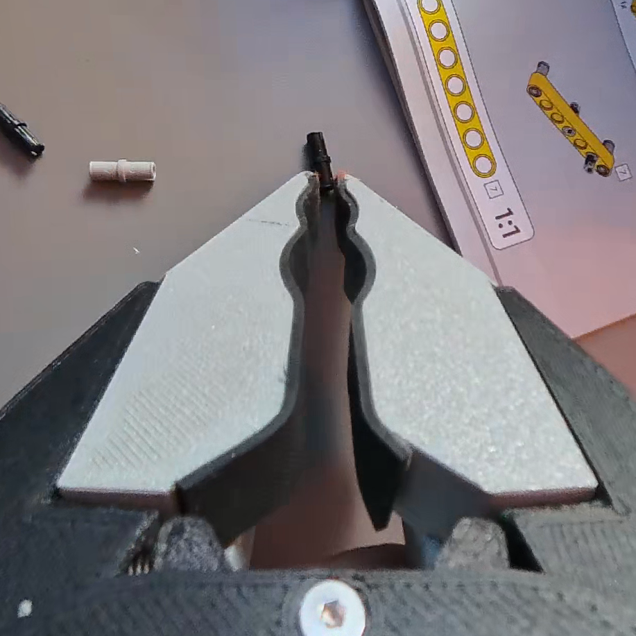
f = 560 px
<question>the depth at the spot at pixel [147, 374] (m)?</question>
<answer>Estimated at 0.081 metres.</answer>
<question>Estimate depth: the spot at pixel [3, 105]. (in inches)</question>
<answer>Somewhere near 5.4 inches.</answer>
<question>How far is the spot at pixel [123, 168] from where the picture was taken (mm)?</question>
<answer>139 millimetres.</answer>
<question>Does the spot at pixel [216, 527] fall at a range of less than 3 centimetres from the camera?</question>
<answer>No</answer>
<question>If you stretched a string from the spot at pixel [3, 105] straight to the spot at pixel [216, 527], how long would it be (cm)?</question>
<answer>About 12.1 centimetres.</answer>
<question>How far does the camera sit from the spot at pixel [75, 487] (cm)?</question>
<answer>It's about 6.9 centimetres away.</answer>
